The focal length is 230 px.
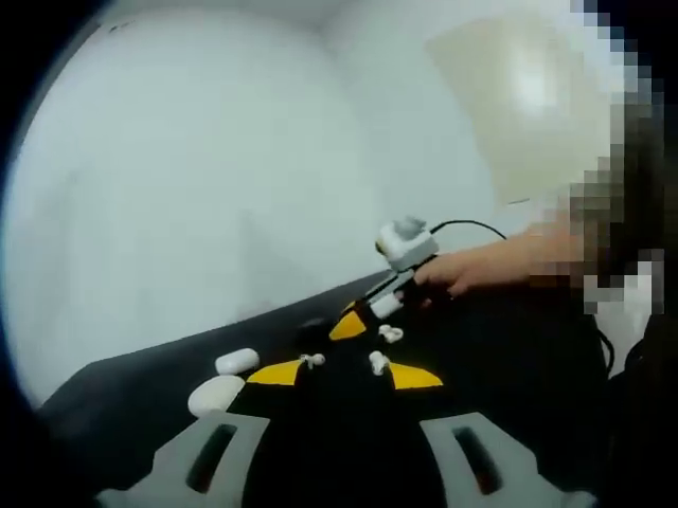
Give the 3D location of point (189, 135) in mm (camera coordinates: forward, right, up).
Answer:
(495, -493, 391)

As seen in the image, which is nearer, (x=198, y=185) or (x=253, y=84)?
(x=198, y=185)

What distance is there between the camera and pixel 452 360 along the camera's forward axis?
16.4 centimetres

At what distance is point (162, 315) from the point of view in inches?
16.62

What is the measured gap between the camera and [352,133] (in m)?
0.929

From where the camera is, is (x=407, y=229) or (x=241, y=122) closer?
(x=407, y=229)

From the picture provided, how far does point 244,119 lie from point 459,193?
0.797 meters

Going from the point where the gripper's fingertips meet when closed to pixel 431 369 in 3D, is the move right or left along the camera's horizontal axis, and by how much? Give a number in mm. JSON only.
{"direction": "right", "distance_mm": 74}

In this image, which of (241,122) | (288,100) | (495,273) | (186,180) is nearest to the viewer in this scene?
(495,273)

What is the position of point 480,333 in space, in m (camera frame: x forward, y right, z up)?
(0.189, 0.136, -0.075)

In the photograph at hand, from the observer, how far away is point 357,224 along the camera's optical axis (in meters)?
0.881

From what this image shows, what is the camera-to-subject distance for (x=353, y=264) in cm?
84.6

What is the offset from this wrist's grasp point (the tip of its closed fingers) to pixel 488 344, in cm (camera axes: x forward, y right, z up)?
(4.0, 13.4, -2.7)

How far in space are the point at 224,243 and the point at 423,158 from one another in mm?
733

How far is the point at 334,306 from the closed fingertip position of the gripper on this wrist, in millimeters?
375

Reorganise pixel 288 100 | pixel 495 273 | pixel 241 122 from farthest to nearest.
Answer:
1. pixel 288 100
2. pixel 241 122
3. pixel 495 273

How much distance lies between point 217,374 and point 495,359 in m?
0.307

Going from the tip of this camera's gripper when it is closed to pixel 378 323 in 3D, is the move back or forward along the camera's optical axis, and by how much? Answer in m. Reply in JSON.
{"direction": "forward", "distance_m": 0.139}

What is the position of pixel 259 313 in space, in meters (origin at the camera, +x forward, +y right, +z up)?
(0.606, -0.253, -0.156)

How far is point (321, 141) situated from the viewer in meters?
0.815

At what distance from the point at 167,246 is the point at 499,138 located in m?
1.021

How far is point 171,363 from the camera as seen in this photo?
0.268 metres

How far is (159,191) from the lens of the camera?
441mm

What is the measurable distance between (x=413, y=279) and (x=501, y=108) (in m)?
0.686

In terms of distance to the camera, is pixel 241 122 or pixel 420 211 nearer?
pixel 241 122

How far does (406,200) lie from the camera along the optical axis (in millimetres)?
841

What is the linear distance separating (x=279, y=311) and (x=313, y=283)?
0.180m
